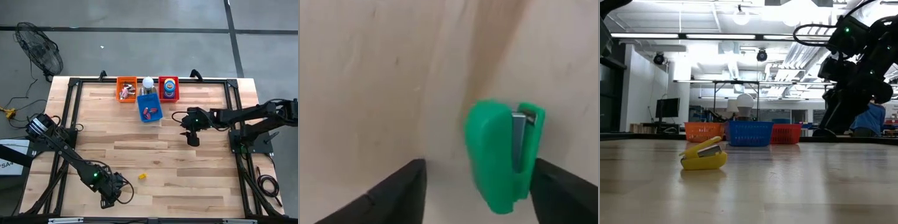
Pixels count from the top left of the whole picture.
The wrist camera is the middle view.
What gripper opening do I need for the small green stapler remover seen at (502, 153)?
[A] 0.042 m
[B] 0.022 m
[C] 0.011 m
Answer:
B
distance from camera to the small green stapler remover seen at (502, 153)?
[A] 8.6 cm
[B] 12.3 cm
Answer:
A
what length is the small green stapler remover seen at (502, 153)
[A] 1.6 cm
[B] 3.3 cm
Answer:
B
